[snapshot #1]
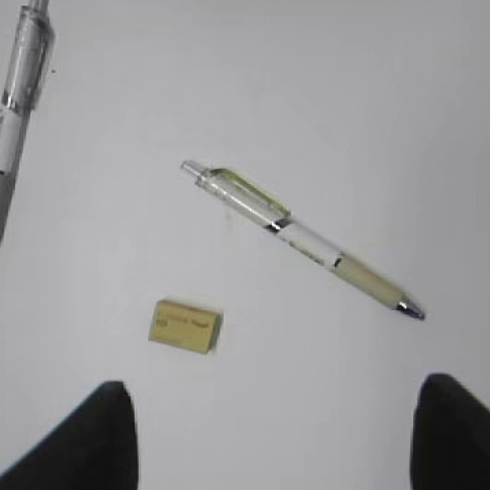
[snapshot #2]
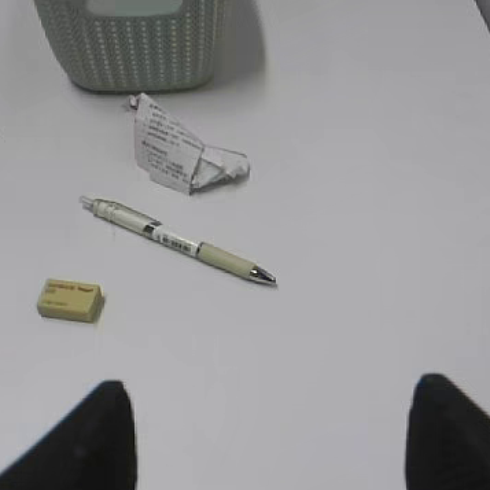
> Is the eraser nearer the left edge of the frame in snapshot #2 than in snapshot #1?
Yes
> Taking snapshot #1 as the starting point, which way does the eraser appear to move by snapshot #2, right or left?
Left
